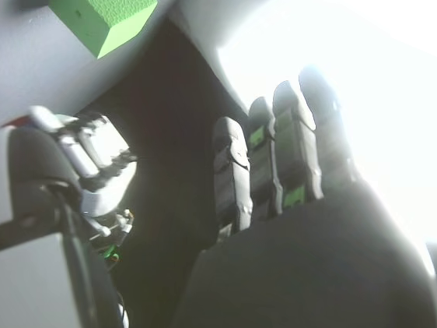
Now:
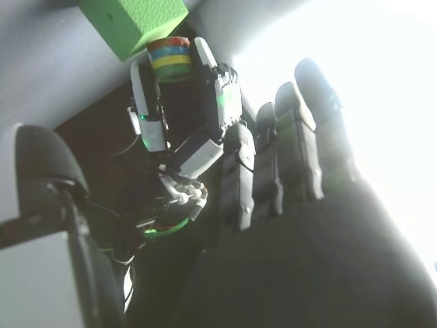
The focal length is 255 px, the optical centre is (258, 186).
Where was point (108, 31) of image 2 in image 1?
[78, 28]
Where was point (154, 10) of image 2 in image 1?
[121, 2]
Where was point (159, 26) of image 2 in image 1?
[126, 18]
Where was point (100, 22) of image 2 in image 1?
[70, 20]
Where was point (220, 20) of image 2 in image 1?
[201, 13]
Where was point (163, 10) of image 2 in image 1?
[131, 2]
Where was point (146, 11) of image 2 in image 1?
[113, 4]
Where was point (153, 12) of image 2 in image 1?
[120, 4]
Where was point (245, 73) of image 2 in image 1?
[231, 65]
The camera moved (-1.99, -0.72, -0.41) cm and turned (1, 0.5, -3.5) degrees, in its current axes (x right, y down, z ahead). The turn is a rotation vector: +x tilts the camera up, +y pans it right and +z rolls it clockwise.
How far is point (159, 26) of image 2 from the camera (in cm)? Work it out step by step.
In image 1: (126, 18)
Lens distortion: small
Corrected for the turn = (126, 18) rotated by (-1, -0.5, 3.5) degrees = (135, 16)
Parallax in x = 135 - 159 = -24 px
Pixels from centre = 135 - 258 = -123 px
Depth = (focal length · move right - pixels from centre · move ahead) / parallax = (255 · (-1.99) - (-123) · (-0.41)) / (-24) = (-507.45 - 50.43) / (-24) = -557.88 / (-24) = 23.2 cm
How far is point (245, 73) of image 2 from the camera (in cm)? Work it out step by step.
In image 1: (231, 65)
Lens distortion: small
Corrected for the turn = (231, 65) rotated by (-1, -0.5, 3.5) degrees = (236, 69)
Parallax in x = 236 - 245 = -9 px, too small to triangulate
Depth ≈ 58.6 cm
